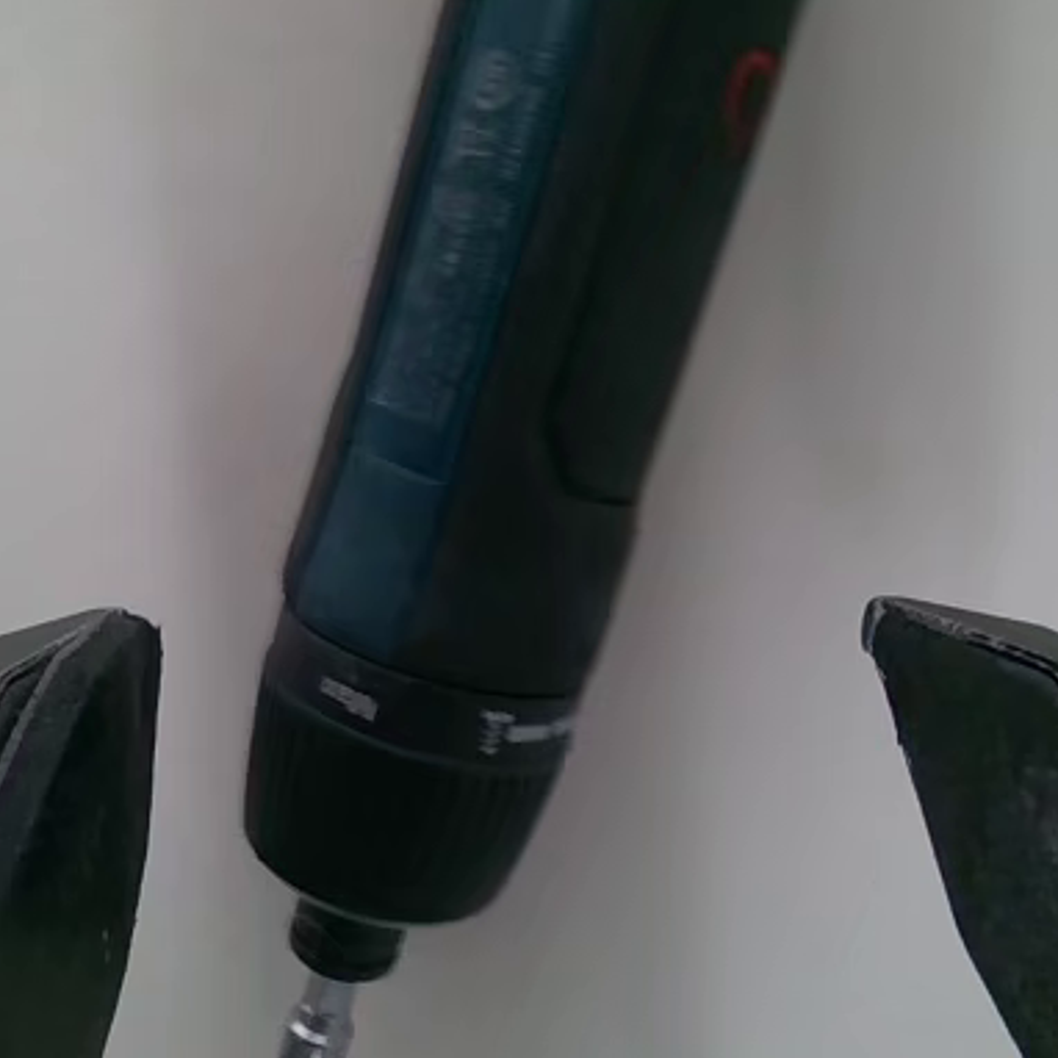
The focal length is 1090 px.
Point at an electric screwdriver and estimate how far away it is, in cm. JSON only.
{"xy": [516, 380], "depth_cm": 11.8}
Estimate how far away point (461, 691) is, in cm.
12.6
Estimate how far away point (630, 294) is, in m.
0.117
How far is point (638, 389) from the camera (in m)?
0.122
